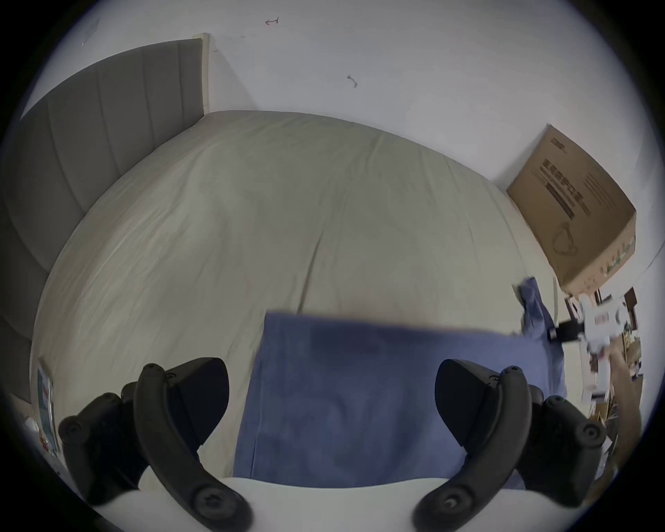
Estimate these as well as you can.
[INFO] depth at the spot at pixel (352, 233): 26.9 centimeters.
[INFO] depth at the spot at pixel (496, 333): 22.4 centimeters.
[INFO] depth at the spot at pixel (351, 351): 17.9 centimeters.
